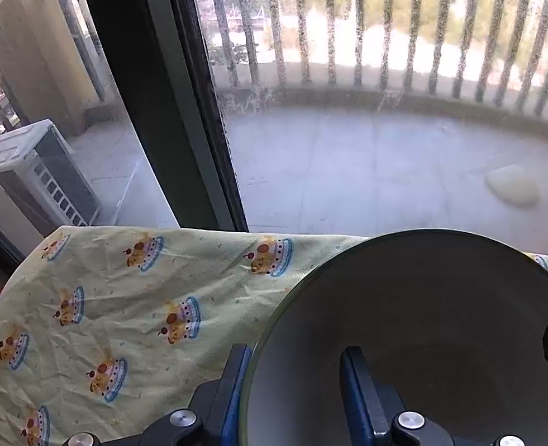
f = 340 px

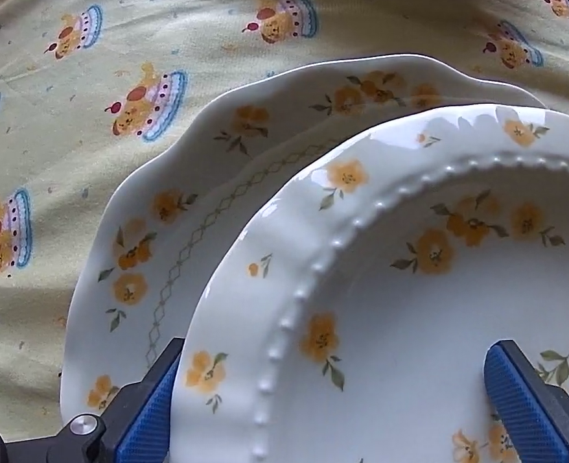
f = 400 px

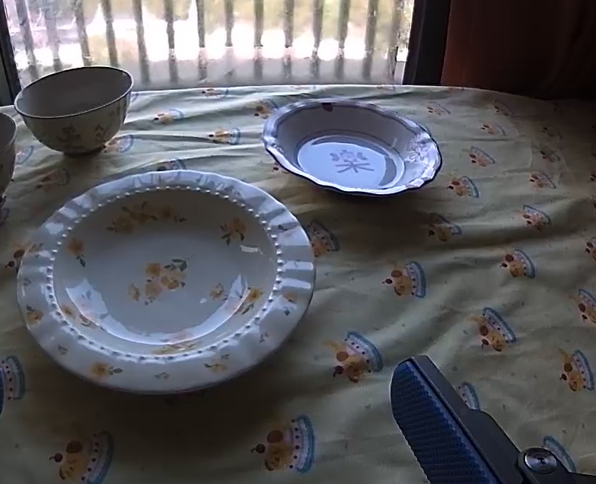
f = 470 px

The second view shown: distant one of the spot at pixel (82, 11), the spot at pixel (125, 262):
The spot at pixel (82, 11)
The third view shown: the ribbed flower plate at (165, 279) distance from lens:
32.8 cm
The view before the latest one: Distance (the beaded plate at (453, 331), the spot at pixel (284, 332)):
5.2 cm
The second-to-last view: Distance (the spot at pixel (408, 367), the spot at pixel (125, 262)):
8.7 cm
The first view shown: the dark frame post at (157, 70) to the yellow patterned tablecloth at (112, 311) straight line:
23.5 cm
